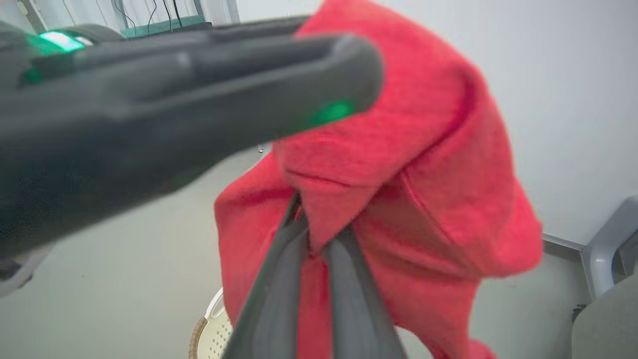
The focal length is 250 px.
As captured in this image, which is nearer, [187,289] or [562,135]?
[562,135]

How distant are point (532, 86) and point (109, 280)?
107.1 cm

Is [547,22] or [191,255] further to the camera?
[191,255]

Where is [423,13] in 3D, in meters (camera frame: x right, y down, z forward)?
(0.202, -0.309, 0.450)

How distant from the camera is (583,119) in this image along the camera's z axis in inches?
16.31

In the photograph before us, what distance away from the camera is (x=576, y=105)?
40.9 cm

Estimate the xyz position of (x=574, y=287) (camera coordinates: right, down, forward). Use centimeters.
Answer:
(61.6, 26.3, 54.3)

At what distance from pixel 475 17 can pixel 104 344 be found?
997 mm

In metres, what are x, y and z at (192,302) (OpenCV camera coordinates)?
(-0.300, 0.303, 0.578)

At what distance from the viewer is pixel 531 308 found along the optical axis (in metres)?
0.52

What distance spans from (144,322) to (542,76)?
95.9cm

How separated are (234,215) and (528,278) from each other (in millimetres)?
758

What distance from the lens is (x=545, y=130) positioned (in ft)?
1.49

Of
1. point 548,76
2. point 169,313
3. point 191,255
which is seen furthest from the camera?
point 191,255

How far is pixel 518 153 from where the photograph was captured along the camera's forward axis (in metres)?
0.50

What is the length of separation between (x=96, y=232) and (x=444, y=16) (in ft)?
3.69

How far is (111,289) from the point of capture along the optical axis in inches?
24.12

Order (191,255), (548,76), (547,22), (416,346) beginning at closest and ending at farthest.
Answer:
1. (547,22)
2. (548,76)
3. (416,346)
4. (191,255)

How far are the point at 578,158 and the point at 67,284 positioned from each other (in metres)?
1.25

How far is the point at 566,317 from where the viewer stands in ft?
1.63

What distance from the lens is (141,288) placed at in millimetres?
613

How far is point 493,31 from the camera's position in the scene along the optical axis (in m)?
0.41

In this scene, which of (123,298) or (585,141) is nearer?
(585,141)
